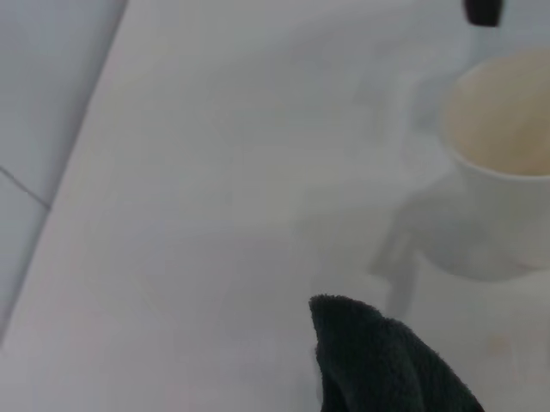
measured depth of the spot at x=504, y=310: 242 mm
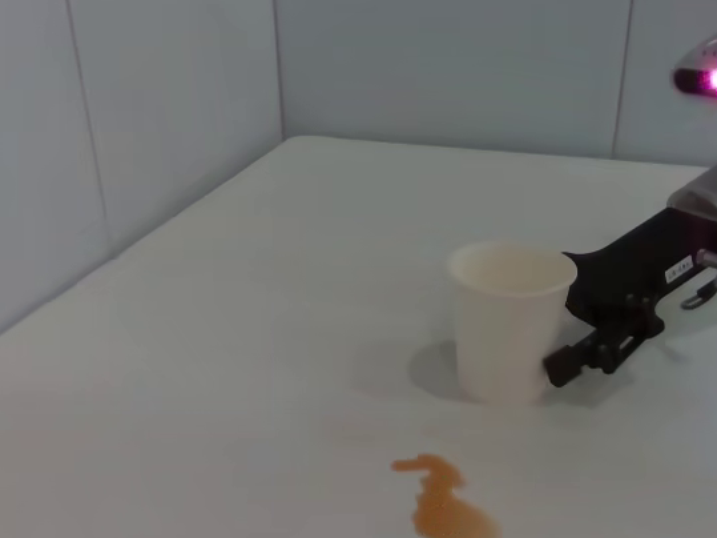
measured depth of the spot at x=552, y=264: 481 mm
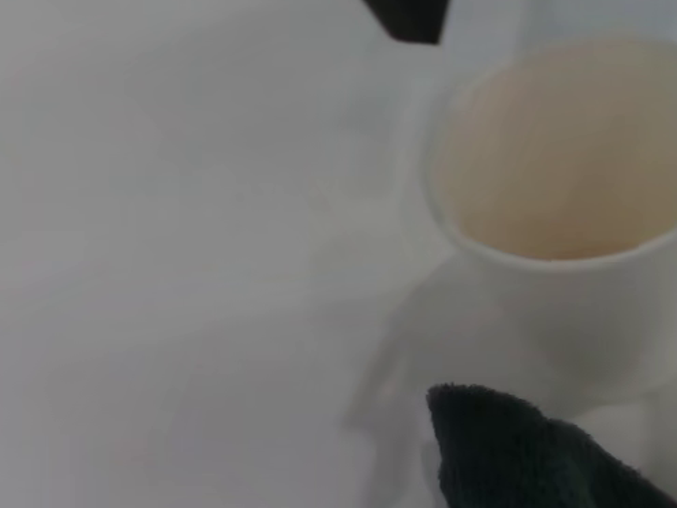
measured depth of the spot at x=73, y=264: 345 mm
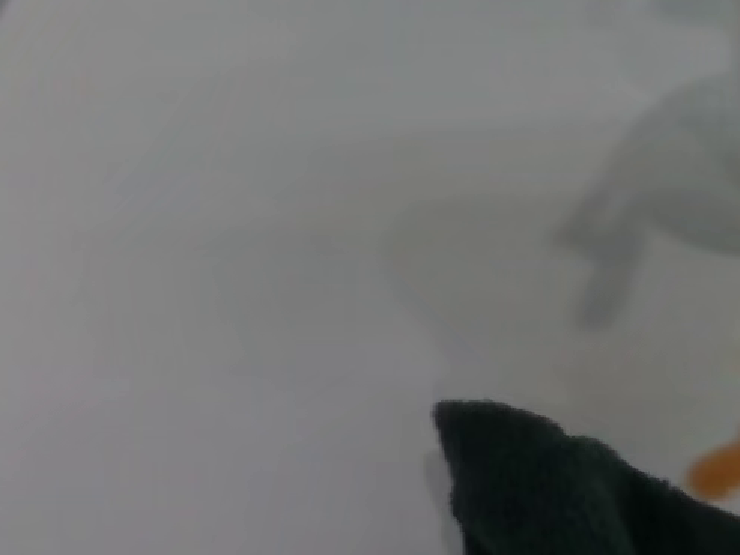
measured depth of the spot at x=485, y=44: 324 mm
